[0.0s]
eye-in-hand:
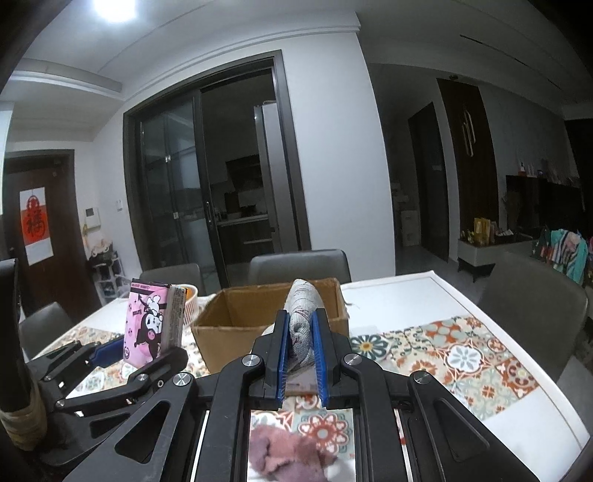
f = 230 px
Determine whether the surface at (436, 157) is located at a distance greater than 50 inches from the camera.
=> Yep.
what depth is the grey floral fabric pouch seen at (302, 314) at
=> 4.7 inches.
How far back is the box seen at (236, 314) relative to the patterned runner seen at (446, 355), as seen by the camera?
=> 4.4 inches.
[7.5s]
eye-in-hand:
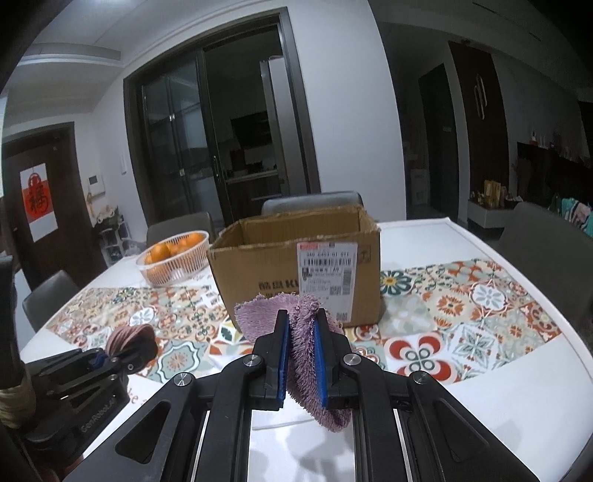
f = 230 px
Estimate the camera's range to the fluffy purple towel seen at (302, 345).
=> 4.2 inches.
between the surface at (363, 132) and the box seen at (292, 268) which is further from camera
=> The surface at (363, 132).
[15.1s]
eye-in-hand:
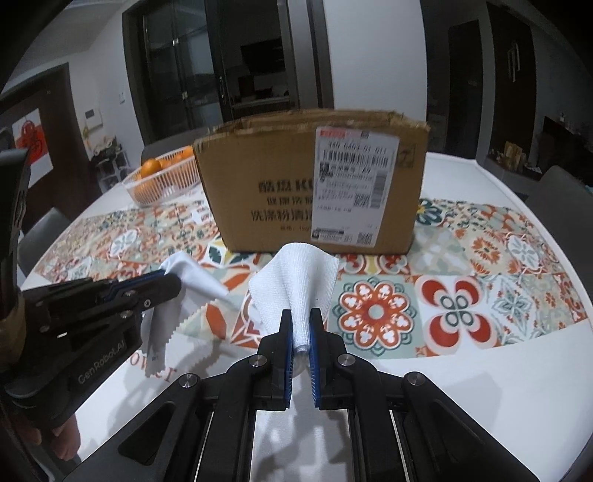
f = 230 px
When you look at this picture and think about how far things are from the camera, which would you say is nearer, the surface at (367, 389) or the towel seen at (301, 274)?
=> The surface at (367, 389).
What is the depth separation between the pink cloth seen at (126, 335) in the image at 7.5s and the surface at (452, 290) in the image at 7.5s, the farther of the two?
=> 8.3 inches.
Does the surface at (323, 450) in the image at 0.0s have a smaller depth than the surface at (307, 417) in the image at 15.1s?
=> Nope.
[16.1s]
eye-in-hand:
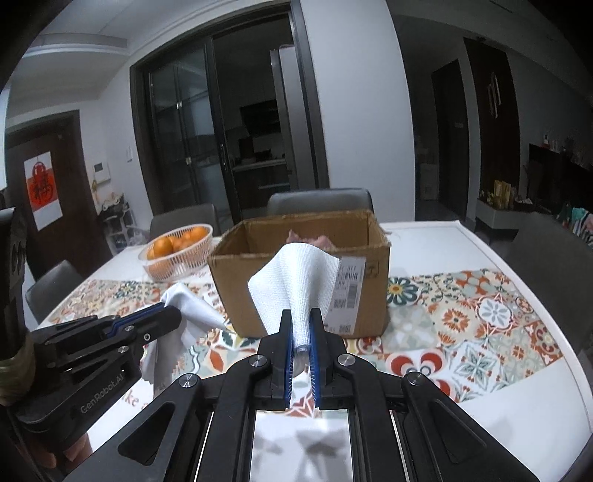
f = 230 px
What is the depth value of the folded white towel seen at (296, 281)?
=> 5.4 inches.
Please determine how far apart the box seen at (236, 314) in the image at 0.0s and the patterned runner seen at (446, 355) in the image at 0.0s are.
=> 16.8 inches.
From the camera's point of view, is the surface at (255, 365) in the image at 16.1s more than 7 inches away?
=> Nope.
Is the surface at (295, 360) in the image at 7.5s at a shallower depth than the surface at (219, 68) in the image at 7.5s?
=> Yep.
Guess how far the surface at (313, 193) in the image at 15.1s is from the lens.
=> 8.5 inches.
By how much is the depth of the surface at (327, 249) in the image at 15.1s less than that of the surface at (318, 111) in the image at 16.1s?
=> 37.5 inches.
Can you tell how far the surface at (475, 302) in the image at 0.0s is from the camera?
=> 60.9 inches.
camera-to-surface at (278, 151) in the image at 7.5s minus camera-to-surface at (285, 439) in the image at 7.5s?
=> 56.6 inches.
